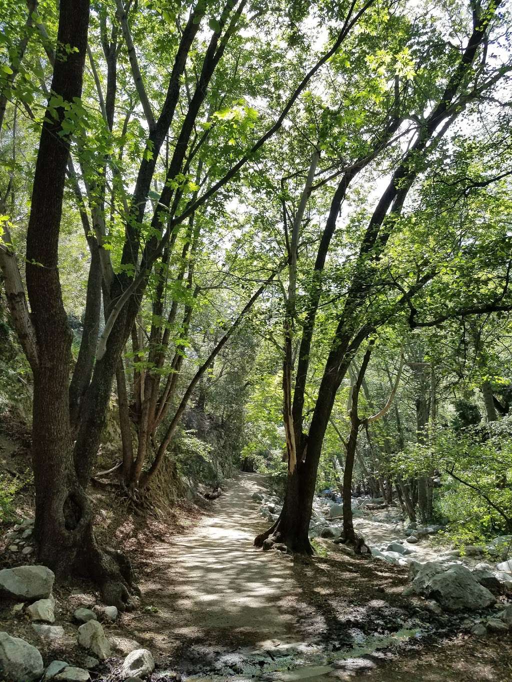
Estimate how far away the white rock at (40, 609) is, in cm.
329.1
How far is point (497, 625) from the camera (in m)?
3.87
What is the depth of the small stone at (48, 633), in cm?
314.3
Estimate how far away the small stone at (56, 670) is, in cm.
272.7
